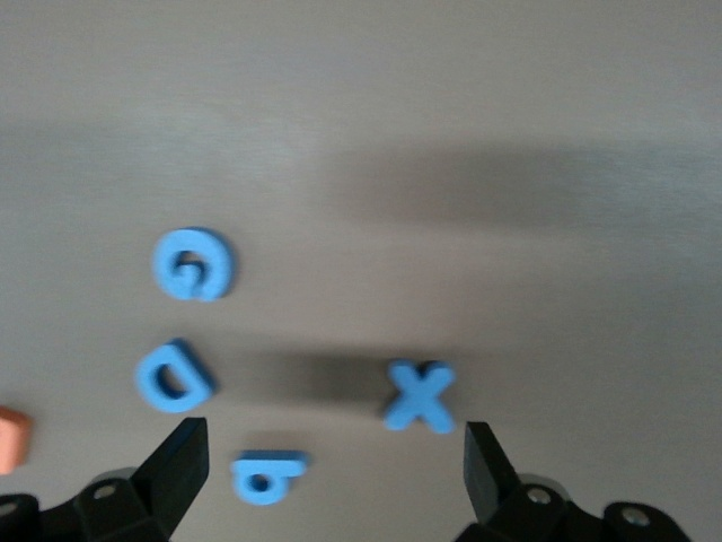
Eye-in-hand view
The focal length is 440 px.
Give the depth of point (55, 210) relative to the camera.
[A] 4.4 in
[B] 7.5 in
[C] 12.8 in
[B] 7.5 in

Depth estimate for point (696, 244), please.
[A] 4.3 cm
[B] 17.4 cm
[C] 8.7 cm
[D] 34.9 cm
[B] 17.4 cm

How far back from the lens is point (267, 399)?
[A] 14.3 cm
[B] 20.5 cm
[B] 20.5 cm

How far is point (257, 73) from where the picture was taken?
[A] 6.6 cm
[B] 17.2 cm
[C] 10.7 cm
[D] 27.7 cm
[B] 17.2 cm

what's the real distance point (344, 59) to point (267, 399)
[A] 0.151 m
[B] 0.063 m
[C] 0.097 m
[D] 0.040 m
[A] 0.151 m

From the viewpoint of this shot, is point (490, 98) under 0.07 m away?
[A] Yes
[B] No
[B] No

